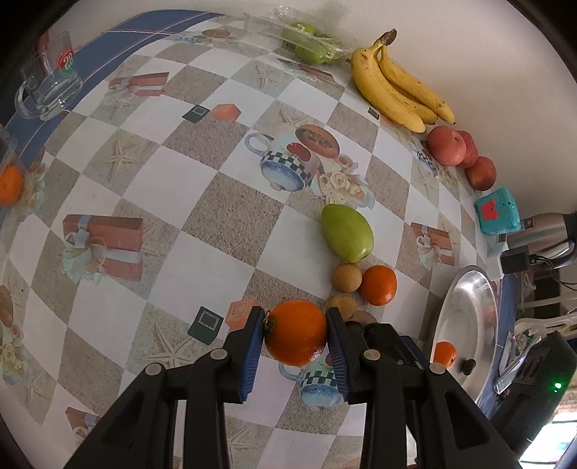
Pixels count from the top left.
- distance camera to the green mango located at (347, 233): 16.9cm
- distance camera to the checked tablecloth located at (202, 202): 16.6cm
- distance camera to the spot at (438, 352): 19.7cm
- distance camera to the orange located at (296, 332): 10.1cm
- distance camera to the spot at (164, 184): 15.7cm
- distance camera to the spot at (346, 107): 24.5cm
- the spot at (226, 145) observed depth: 18.2cm
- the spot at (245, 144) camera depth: 18.8cm
